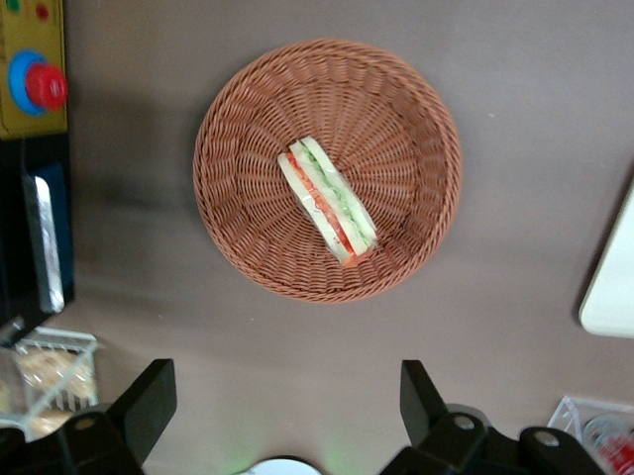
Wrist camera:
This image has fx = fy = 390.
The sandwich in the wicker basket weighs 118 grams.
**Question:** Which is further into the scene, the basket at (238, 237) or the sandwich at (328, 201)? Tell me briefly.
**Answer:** Farther: the basket

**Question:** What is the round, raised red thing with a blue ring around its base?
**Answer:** a push button

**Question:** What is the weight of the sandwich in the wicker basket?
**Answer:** 118 grams

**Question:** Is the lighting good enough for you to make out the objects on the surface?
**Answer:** Yes, the lighting is soft and fairly even, and the objects are easy to make out.

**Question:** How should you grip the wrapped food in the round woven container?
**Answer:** gently, across its narrow sides, without squashing it

